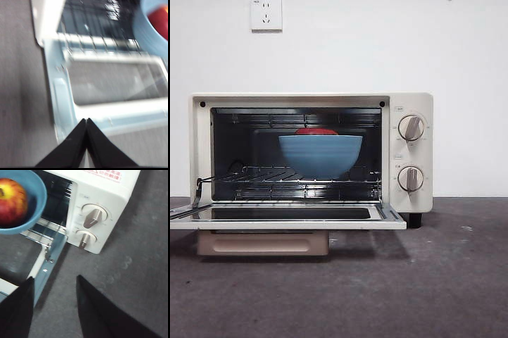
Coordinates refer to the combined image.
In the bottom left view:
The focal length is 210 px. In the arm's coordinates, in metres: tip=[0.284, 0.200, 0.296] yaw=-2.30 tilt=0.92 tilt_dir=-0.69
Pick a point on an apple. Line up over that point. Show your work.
Apple: at (3, 201)
Spot straight below the gripper: (59, 335)
Error right in the image: about -0.081 m
Error up in the image: about 0.160 m
Image right, in the arm's axes = (cos(yaw), sin(yaw)) = (cos(-2.30), sin(-2.30)) = (-0.666, -0.746)
Image up, in the arm's axes = (-sin(yaw), cos(yaw)) = (0.746, -0.666)
Move = error right * image right + error up * image up = -0.081 * (-0.666, -0.746) + 0.160 * (0.746, -0.666) = (0.173, -0.046) m
New position = tip + move = (0.284, 0.200) + (0.173, -0.046) = (0.457, 0.154) m
Distance to move = sqrt(0.173^2 + (-0.046)^2) = 0.179 m
Lined up before moving (within 0.02 m)? 0.179 >= 0.02, so no
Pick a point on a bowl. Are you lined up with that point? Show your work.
Bowl: at (34, 191)
Spot straight below the gripper: (59, 335)
Error right in the image: about -0.042 m
Error up in the image: about 0.206 m
Image right, in the arm's axes = (cos(yaw), sin(yaw)) = (cos(-2.30), sin(-2.30)) = (-0.666, -0.746)
Image up, in the arm's axes = (-sin(yaw), cos(yaw)) = (0.746, -0.666)
Move = error right * image right + error up * image up = -0.042 * (-0.666, -0.746) + 0.206 * (0.746, -0.666) = (0.182, -0.106) m
New position = tip + move = (0.284, 0.200) + (0.182, -0.106) = (0.466, 0.094) m
Distance to move = sqrt(0.182^2 + (-0.106)^2) = 0.211 m
Lined up (within 0.02 m)? 0.211 >= 0.02, so no
